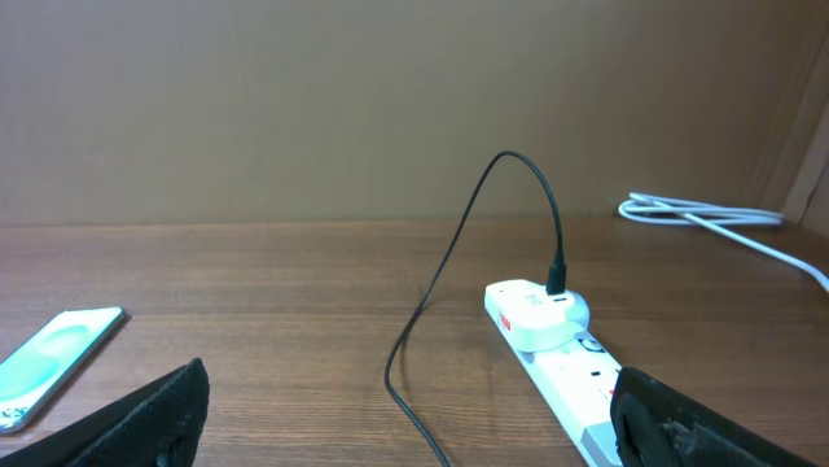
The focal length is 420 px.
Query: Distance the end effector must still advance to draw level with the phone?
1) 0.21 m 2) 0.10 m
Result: 1)
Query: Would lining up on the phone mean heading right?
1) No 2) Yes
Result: 1)
